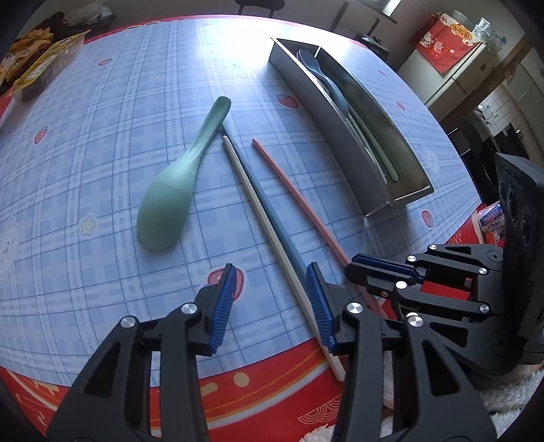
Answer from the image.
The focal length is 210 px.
Input: Could you tell me how far apart the white chopstick near [259, 210] and the green spoon near [170, 193] really are? (in mm)
Output: That's roughly 65 mm.
Input: Could you tell me how far apart the point at [379, 164] and the point at [156, 81] really are? (in mm)
Output: That's roughly 290 mm.
Input: Could you tell me how far apart the point at [207, 192] and the point at [244, 121] really are? (in mm)
Output: That's roughly 86 mm.
Input: Could you tell me how far apart the point at [160, 121] and the point at [350, 290] really are? (in mm)
Output: That's roughly 228 mm.
Input: distance camera the point at [160, 121]
(in mm)
Output: I'd estimate 164 mm.
Input: Depth reading at the green spoon near [170, 193]? (in mm)
Output: Roughly 122 mm.
